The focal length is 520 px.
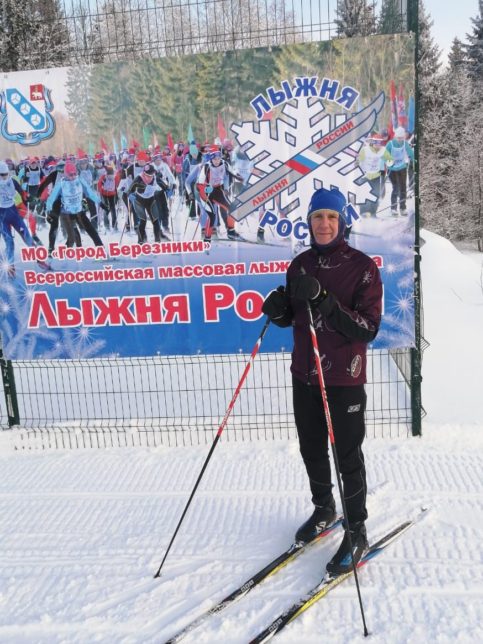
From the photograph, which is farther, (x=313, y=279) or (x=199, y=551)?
(x=199, y=551)

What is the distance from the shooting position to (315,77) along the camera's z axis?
4091 mm

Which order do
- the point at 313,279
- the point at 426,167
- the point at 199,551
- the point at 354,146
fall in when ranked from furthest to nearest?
1. the point at 426,167
2. the point at 354,146
3. the point at 199,551
4. the point at 313,279

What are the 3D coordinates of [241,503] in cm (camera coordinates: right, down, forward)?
(0, 130, 369)

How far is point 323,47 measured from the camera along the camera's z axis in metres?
4.03

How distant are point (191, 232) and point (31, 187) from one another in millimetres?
1456

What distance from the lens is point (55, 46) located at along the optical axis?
460 cm

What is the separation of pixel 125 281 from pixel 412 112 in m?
2.75

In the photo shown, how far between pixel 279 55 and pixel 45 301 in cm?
289

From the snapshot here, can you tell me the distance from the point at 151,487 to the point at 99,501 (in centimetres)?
40

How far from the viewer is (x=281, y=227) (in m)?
4.37

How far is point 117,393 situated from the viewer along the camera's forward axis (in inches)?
232

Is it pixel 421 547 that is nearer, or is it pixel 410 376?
pixel 421 547

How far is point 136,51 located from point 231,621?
4.25m

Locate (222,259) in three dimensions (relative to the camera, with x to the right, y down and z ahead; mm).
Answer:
(-159, -538, 4485)

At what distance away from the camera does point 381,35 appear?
12.9ft

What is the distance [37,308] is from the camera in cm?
474

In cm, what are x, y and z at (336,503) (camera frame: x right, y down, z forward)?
(65, 124, 350)

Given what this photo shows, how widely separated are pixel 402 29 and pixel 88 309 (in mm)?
3503

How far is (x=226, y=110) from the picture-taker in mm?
4242

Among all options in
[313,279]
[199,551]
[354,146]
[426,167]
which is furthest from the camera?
[426,167]

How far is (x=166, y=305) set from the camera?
4.64 meters
